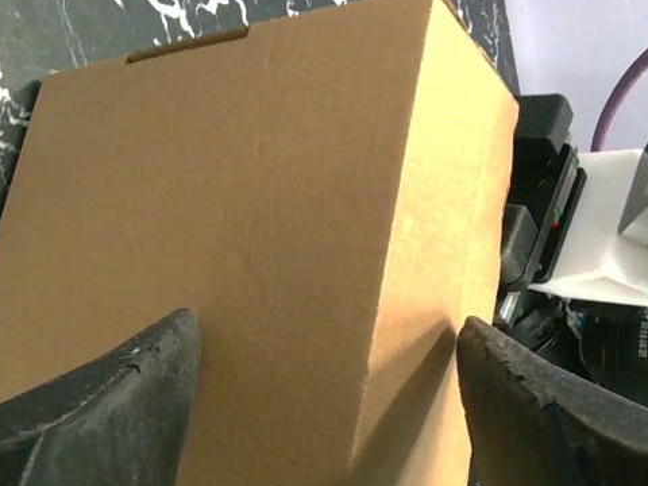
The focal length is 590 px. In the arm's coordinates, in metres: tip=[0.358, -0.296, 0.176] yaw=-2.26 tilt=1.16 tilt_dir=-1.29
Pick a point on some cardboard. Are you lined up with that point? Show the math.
Cardboard: at (259, 184)
Spot straight below the gripper: (35, 283)
Gap right in the image ≈ -0.010 m, after correcting for the viewing angle (in raw pixels, the point is right of the landing spot)
Gap up in the image ≈ 0.034 m
Image right, in the arm's axes = (cos(yaw), sin(yaw)) = (cos(-2.26), sin(-2.26)) = (-0.636, -0.772)
Image up, in the arm's axes = (-sin(yaw), cos(yaw)) = (0.772, -0.636)
Move = gap right * image right + gap up * image up = -0.010 * (-0.636, -0.772) + 0.034 * (0.772, -0.636) = (0.033, -0.014) m
Goal = tip + move = (0.358, -0.296) + (0.033, -0.014) = (0.391, -0.310) m
Distance to move = sqrt(0.033^2 + (-0.014)^2) = 0.036 m
Lined up (within 0.02 m)? 0.036 >= 0.02, so no
